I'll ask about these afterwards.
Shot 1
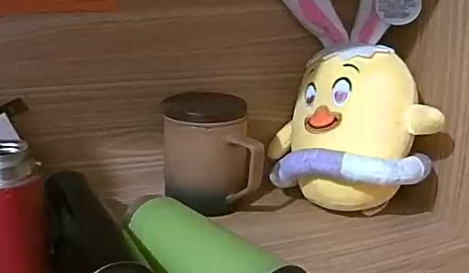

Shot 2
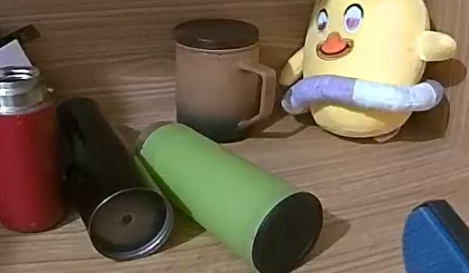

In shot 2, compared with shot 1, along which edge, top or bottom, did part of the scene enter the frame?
Bottom

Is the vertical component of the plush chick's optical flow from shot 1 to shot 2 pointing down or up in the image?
Up

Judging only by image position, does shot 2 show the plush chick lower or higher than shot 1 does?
Higher

